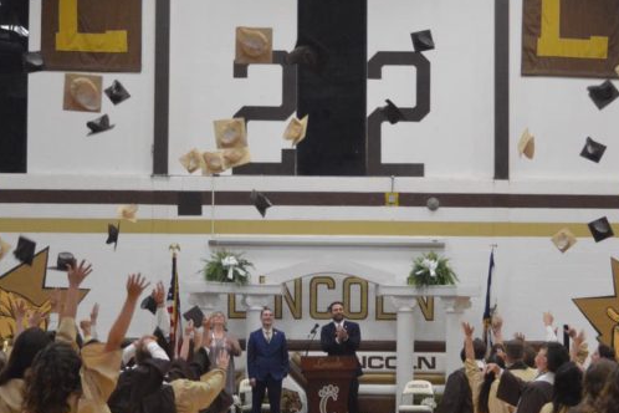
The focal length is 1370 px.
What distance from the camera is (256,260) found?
743 inches

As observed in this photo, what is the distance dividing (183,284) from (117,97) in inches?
105

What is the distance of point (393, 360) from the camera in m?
18.7

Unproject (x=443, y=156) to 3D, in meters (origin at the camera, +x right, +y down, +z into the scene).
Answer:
(1.89, -0.71, 19.34)

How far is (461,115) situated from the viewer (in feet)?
63.7

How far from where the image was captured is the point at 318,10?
19.7 metres

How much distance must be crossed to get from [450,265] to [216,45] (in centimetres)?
455

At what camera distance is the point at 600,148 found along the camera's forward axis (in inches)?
734

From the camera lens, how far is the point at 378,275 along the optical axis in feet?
59.9

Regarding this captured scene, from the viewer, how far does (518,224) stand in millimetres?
19020

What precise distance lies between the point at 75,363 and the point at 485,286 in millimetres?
12710

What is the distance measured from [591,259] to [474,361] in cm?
668

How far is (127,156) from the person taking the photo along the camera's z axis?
1944cm

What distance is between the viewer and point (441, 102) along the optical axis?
19.4 meters

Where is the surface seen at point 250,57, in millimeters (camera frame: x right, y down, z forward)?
(-774, -1955, 18185)

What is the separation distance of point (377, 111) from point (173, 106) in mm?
2872

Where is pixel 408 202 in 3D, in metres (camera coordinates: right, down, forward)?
(1.38, -0.06, 19.07)

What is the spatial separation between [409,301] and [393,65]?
3.60 metres
